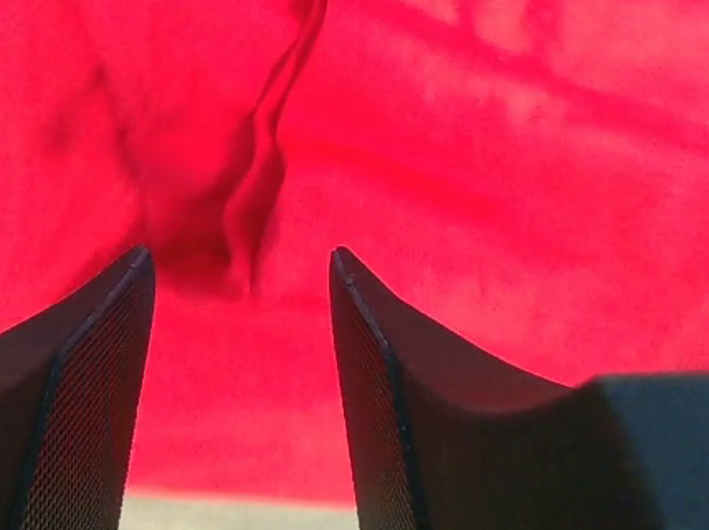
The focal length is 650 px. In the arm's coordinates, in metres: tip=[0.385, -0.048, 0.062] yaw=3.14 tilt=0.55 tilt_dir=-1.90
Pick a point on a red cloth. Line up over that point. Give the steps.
Red cloth: at (270, 18)
Spot straight below the gripper: (214, 190)
Gap right in the image ≈ 0.018 m
Gap up in the image ≈ 0.049 m
Image right, in the arm's axes = (cos(yaw), sin(yaw)) = (cos(3.14), sin(3.14)) = (-1.000, 0.002)
Image up, in the arm's axes = (-sin(yaw), cos(yaw)) = (-0.002, -1.000)
Move = gap right · image right + gap up · image up = 0.018 · (-1.000, 0.002) + 0.049 · (-0.002, -1.000) = (-0.018, -0.049) m
Goal = tip + move = (0.385, -0.048) + (-0.018, -0.049) = (0.367, -0.097) m
Length of the move = √((-0.018)² + (-0.049)²) = 0.052 m
Lined up already (within 0.02 m)? 0.052 ≥ 0.02, so no
